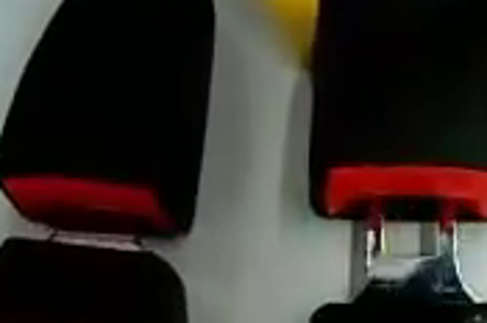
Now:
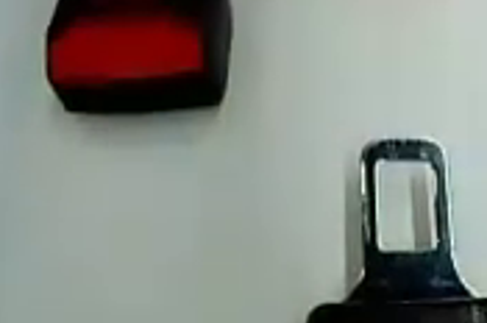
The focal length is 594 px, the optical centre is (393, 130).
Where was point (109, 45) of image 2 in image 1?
out of view
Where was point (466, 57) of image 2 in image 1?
out of view
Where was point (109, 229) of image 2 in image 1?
out of view
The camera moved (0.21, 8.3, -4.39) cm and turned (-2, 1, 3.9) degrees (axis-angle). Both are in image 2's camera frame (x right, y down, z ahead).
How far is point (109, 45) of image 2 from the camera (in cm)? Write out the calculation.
Match in image 1: out of view, so can't triangulate
Estimated depth ≈ 14.6 cm
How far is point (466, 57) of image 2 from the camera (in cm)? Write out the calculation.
Match in image 1: out of view, so can't triangulate
Estimated depth ≈ 18.4 cm
